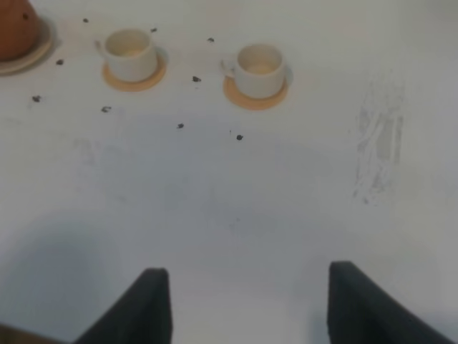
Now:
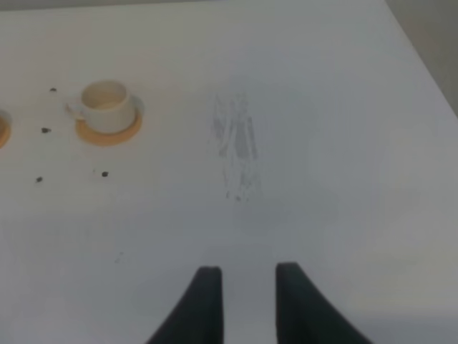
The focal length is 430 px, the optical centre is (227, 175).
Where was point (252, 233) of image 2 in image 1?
[371, 241]
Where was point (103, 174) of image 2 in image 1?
[238, 137]
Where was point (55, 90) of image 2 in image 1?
[213, 41]
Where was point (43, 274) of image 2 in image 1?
[165, 215]
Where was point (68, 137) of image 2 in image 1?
[214, 91]
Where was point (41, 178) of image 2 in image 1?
[182, 126]
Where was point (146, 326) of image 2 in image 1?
[244, 296]
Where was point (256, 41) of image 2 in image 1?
[431, 33]
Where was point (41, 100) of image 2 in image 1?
[199, 48]
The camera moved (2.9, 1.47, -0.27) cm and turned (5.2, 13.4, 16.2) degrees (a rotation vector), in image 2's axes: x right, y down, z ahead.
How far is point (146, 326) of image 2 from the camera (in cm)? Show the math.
In image 1: (244, 296)
Lens distortion: small
Without the rotation = (244, 296) rotated by (-5.2, -13.4, -16.2) degrees = (183, 345)
Parallax in x = 183 - 146 = 37 px
Pixels from centre = 183 - 227 = -44 px
Depth = (focal length · move right - pixels from centre · move ahead) / parallax = (430 · 2.9 - (-44) · (-0.27)) / 37 = (1247 - 11.88) / 37 = 1235.12 / 37 = 33.4 cm
